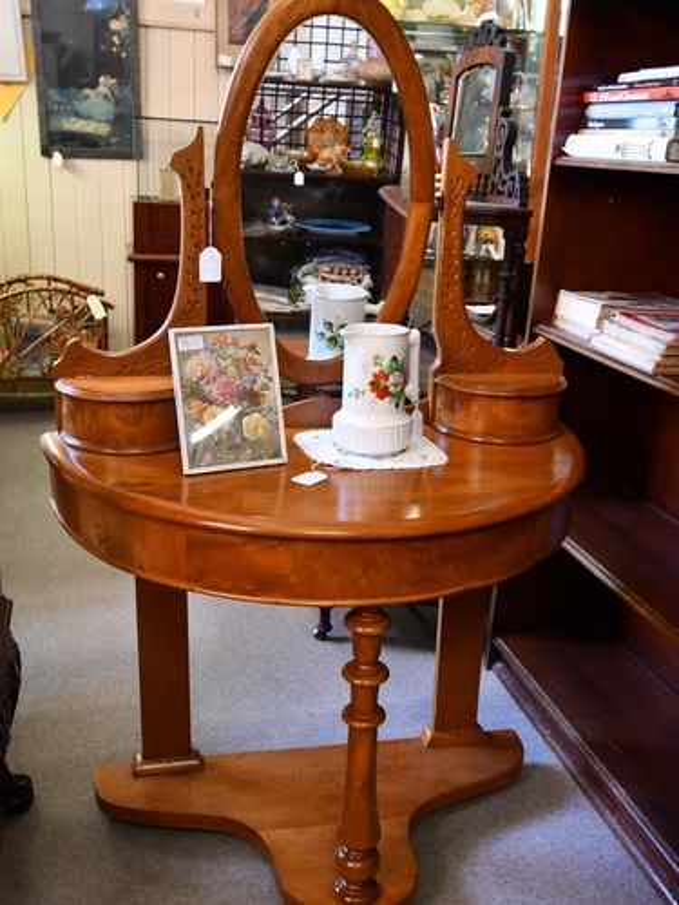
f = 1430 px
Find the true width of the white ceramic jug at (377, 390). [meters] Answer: 0.14 metres
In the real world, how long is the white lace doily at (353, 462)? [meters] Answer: Around 0.28 metres long.
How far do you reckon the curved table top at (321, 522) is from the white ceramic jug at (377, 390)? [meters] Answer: Best guess: 0.35 metres.
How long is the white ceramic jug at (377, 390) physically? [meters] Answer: around 0.24 metres
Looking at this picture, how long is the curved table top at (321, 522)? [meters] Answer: That's around 0.86 metres.
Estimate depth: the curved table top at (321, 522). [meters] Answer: It's about 2.38 metres away.
